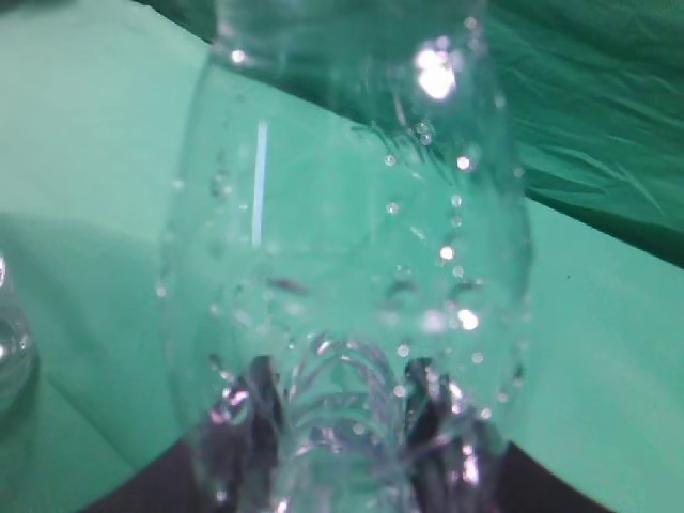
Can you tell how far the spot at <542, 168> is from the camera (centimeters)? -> 43.8 cm.
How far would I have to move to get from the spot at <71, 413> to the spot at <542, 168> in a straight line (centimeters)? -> 38.1 cm.
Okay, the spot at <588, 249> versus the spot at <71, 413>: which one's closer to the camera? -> The spot at <71, 413>.
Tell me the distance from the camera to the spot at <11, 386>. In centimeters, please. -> 29.4 cm.
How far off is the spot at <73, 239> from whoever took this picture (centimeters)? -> 37.8 cm.
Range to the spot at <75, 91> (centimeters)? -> 50.0 cm.
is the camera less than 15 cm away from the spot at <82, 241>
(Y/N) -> N.
